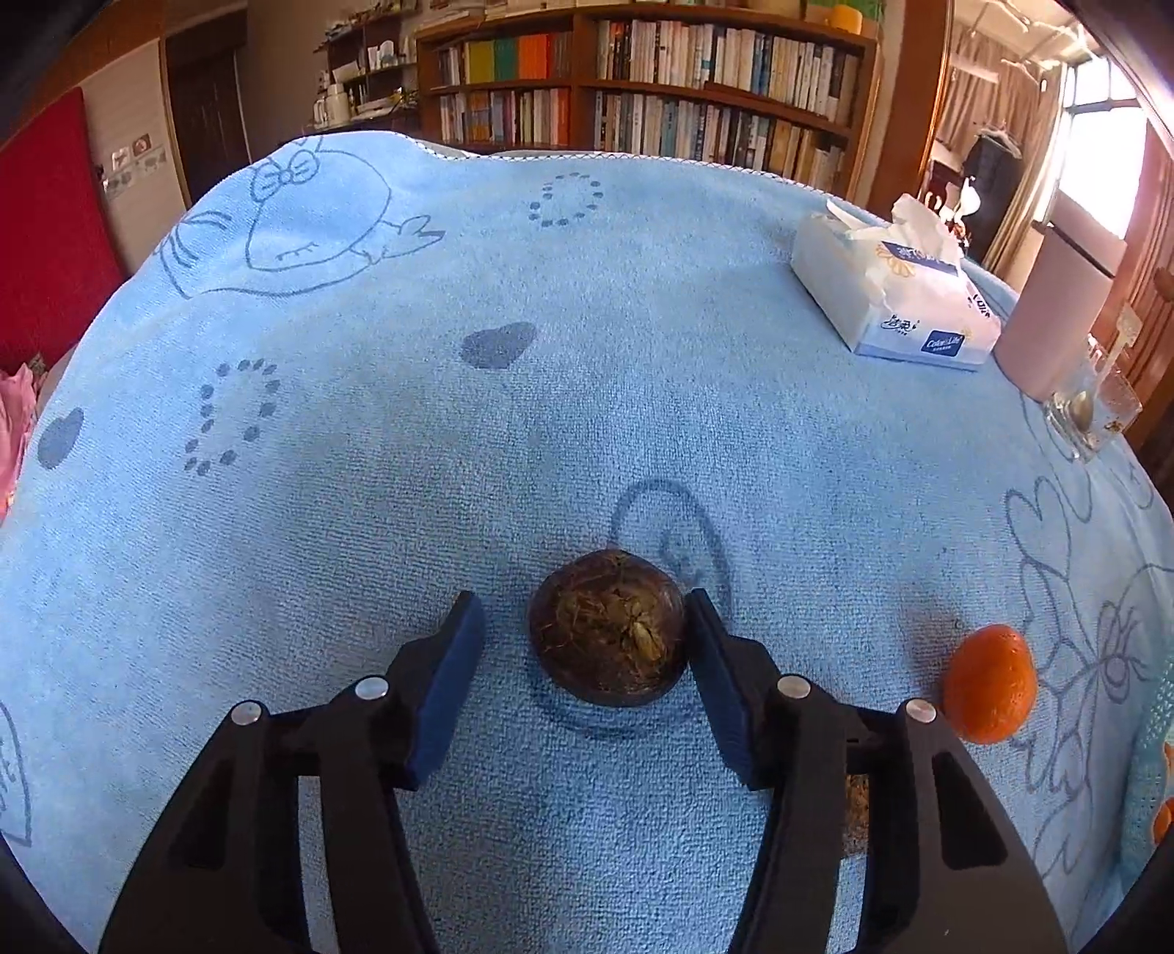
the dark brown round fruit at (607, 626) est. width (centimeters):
3.8
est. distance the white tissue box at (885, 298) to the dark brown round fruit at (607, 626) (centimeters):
20.5
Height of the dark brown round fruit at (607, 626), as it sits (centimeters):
2.1
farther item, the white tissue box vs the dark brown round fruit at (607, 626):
white tissue box
